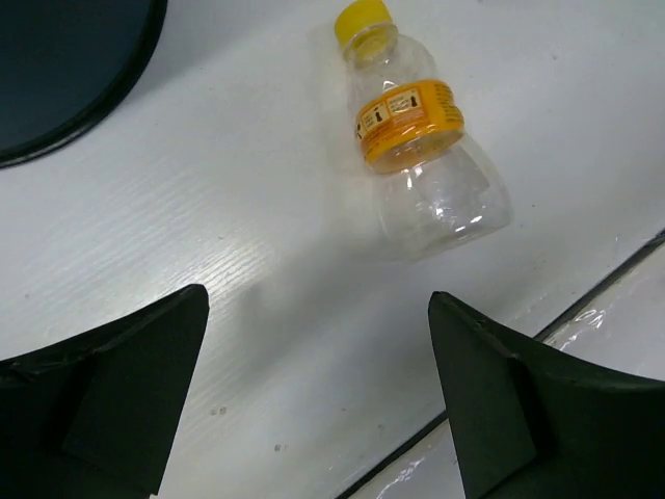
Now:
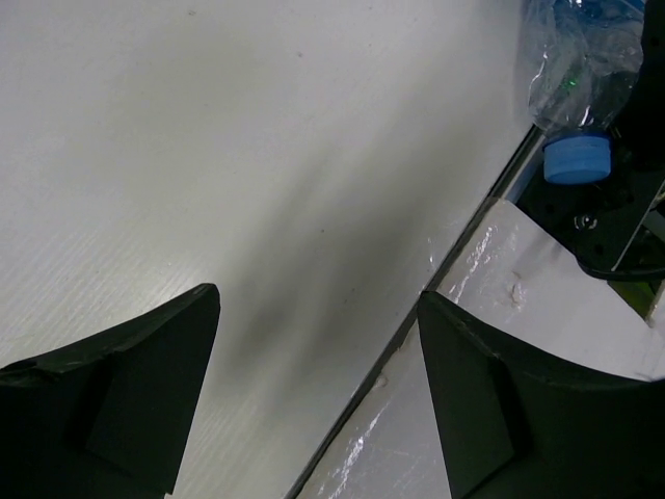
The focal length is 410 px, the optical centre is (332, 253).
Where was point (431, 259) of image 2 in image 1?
[614, 256]
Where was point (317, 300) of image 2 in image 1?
[514, 259]
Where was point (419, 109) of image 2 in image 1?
[638, 128]
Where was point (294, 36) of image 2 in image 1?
[552, 39]
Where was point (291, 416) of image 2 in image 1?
hidden
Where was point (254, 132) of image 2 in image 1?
[500, 108]
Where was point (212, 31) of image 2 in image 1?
[489, 18]
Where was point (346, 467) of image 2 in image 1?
hidden
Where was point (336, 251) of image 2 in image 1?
[539, 224]
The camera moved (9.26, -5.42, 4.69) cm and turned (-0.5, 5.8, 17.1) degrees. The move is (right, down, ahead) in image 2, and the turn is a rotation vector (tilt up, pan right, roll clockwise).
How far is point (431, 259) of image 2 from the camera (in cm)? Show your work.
In image 1: (614, 256)
Lens distortion: small
Without the rotation = (614, 256) rotated by (0.5, -5.8, -17.1) degrees = (546, 180)
Shift in x = 546 - 431 = 115 px
Pixels from centre = 546 - 332 = 214 px
Depth = (focal length * move right - pixels from centre * move ahead) / shift = (410 * 9.26 - 214 * 4.69) / 115 = (3796.6 - 1003.66) / 115 = 2792.94 / 115 = 24.3 cm
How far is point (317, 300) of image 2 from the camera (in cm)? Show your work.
In image 1: (514, 259)
Lens distortion: small
Without the rotation = (514, 259) rotated by (0.5, -5.8, -17.1) degrees = (460, 210)
Shift in x = 460 - 317 = 143 px
Pixels from centre = 460 - 332 = 128 px
Depth = (focal length * move right - pixels from centre * move ahead) / shift = (410 * 9.26 - 128 * 4.69) / 143 = (3796.6 - 600.32) / 143 = 3196.28 / 143 = 22.4 cm
